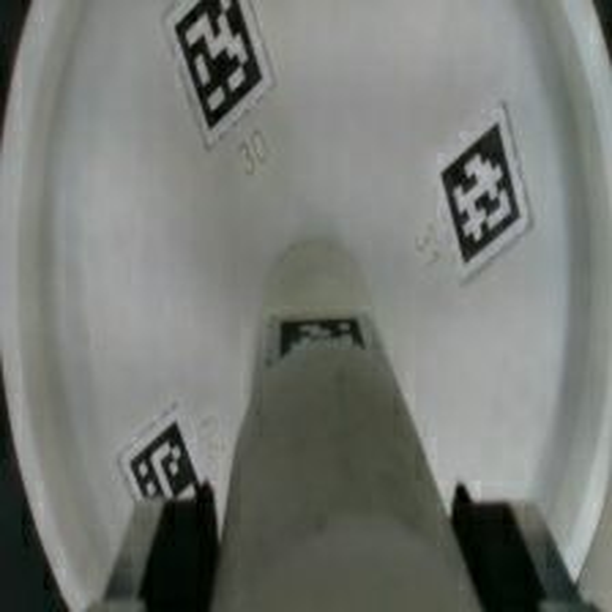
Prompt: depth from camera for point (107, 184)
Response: 13.9 cm

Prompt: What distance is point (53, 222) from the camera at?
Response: 13.5 cm

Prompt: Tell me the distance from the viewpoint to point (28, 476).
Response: 14.2 cm

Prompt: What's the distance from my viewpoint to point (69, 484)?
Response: 15.0 cm

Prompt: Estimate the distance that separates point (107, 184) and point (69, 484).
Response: 6.1 cm

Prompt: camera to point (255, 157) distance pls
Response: 13.8 cm

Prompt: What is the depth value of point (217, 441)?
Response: 15.4 cm

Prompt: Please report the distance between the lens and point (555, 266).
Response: 14.3 cm

